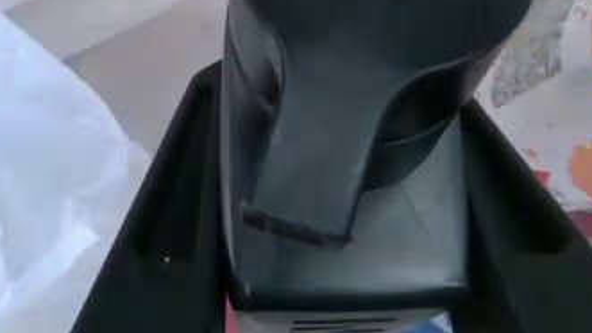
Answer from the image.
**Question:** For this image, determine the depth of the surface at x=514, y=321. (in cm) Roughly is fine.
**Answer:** It's about 7 centimetres away.

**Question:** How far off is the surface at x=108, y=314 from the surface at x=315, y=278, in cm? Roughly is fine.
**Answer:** It's about 3 centimetres.

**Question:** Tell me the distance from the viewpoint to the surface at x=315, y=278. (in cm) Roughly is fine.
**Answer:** It's 8 centimetres away.

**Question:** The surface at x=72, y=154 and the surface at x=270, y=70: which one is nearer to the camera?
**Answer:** The closer one is the surface at x=270, y=70.

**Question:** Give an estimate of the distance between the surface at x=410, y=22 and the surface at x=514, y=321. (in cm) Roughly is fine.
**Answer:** Just about 4 centimetres.

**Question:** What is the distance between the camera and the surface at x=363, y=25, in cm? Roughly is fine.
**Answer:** The surface at x=363, y=25 sits about 6 centimetres away.

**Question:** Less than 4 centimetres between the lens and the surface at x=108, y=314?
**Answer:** no

